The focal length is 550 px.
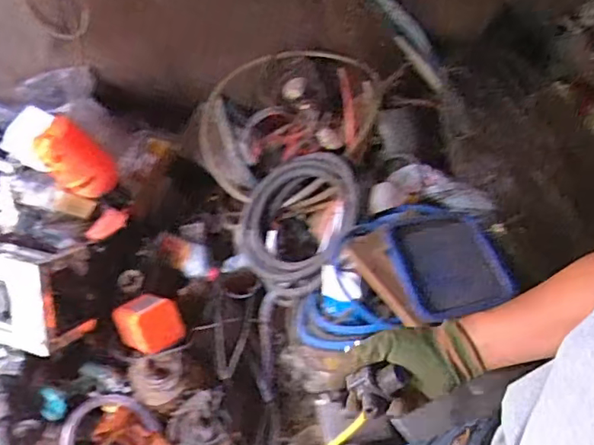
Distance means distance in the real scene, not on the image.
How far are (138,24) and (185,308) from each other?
2.725 ft

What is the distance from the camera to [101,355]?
55.00 inches

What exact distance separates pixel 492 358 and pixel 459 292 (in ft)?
1.61

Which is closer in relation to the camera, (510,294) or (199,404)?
(510,294)

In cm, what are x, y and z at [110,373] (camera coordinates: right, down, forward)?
(-46.5, 37.6, 137.1)

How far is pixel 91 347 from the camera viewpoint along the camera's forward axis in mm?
1395

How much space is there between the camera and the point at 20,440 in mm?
1291

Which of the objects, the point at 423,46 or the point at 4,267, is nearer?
the point at 4,267

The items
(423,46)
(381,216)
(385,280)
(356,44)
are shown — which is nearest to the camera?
(385,280)

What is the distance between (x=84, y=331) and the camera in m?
1.40

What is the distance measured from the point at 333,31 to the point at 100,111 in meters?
0.73

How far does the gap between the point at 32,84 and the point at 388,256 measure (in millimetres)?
1218

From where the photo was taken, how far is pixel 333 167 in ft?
4.43

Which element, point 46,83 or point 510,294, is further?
point 46,83

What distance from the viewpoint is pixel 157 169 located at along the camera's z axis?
1.69 m

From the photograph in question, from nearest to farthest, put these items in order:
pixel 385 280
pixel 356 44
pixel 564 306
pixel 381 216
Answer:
pixel 564 306, pixel 385 280, pixel 381 216, pixel 356 44

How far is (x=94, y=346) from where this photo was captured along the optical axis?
55.12 inches

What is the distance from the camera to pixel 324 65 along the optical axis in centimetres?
158.5

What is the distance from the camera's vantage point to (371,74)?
1.66m

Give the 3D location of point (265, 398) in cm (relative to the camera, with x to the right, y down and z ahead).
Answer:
(-8.5, 47.2, 148.3)

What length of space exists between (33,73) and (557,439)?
69.83 inches

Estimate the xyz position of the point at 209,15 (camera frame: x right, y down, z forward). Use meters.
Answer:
(-0.279, -0.656, 1.748)

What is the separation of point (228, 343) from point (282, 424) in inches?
10.49
